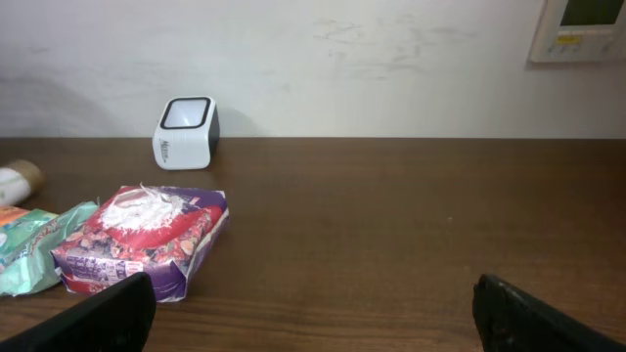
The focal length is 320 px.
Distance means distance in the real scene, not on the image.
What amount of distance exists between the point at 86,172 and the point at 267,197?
12.77 inches

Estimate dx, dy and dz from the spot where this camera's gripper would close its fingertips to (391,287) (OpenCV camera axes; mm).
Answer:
(79, 74, 211)

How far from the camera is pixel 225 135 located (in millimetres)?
646

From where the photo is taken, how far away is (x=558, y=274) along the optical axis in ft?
1.035

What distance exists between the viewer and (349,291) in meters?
0.303

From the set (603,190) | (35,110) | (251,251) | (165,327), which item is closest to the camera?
(165,327)

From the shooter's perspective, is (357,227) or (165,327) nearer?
(165,327)

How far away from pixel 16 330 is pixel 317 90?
0.506 m

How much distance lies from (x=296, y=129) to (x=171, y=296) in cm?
41.0

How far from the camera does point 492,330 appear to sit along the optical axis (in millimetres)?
84

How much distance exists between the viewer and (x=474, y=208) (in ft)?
1.356

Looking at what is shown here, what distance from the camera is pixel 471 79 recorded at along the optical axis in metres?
0.562

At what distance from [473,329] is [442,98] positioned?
1.410 ft

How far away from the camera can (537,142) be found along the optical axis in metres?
0.589

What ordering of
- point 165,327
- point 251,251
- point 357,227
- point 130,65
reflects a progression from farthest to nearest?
point 130,65 → point 357,227 → point 251,251 → point 165,327

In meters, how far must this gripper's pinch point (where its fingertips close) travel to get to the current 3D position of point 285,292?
0.224

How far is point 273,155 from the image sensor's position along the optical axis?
22.26 inches

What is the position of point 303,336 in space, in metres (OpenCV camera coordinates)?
(-0.005, 0.135, 0.264)

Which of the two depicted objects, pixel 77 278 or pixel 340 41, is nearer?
pixel 77 278

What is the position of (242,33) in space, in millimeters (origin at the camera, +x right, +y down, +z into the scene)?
(-118, -245, 549)

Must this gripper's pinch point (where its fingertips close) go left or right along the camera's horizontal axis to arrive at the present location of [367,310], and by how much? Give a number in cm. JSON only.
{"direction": "right", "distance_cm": 5.2}

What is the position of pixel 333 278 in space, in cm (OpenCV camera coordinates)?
(2.3, 10.4, 31.8)

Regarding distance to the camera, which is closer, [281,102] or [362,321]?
[362,321]

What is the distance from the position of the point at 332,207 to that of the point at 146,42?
451 mm

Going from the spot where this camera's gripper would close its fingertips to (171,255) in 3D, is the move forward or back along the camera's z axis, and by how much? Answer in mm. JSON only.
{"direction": "forward", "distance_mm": 180}

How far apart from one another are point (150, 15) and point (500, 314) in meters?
0.645

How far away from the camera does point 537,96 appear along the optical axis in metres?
0.569
